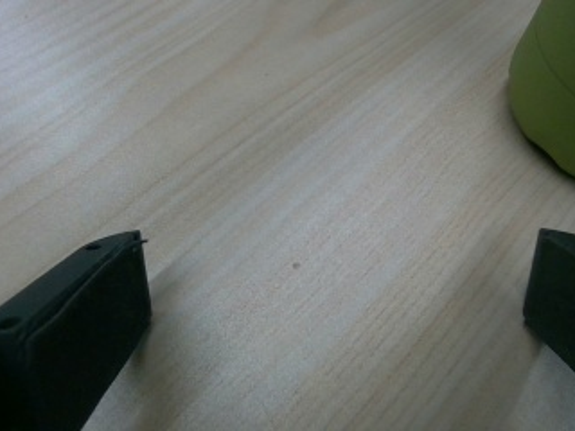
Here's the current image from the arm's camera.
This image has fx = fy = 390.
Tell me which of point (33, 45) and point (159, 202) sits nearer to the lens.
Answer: point (159, 202)
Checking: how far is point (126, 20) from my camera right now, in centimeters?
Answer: 15.0 cm
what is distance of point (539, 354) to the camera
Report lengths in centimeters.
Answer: 9.1 cm
